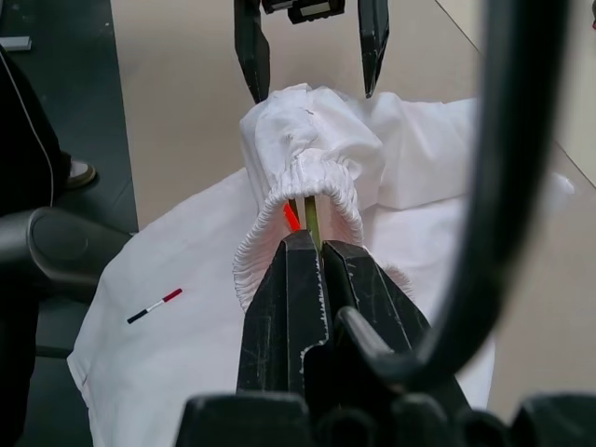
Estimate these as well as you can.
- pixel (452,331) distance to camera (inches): 3
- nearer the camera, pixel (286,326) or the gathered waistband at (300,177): pixel (286,326)
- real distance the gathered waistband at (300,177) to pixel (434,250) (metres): 0.15
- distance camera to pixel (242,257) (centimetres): 13
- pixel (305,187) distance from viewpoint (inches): 4
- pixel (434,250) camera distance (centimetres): 24
